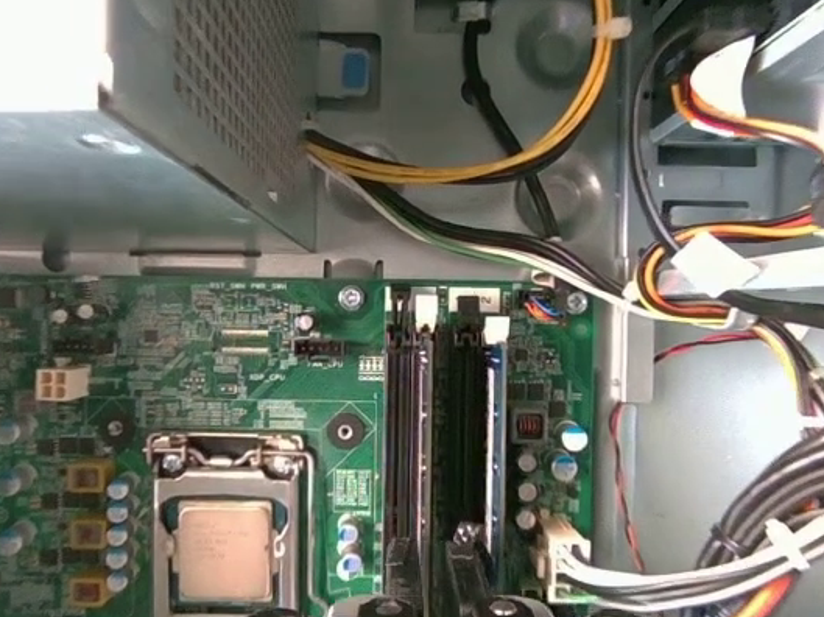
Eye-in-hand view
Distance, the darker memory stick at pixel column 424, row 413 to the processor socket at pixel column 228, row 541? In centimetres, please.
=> 7.8
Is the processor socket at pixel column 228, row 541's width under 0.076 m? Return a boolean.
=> true
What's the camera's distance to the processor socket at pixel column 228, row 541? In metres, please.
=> 0.195
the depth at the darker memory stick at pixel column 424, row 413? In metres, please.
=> 0.175
